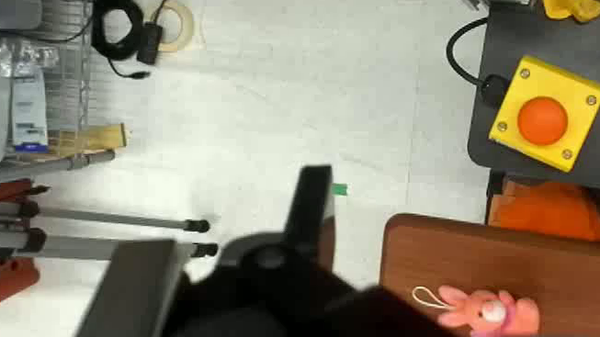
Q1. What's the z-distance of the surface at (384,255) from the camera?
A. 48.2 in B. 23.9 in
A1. B

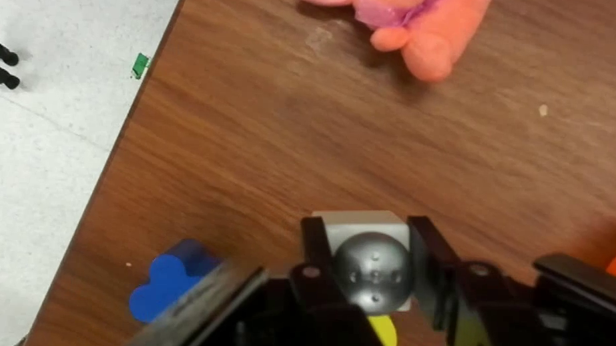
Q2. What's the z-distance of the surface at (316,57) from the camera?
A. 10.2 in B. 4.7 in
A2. A

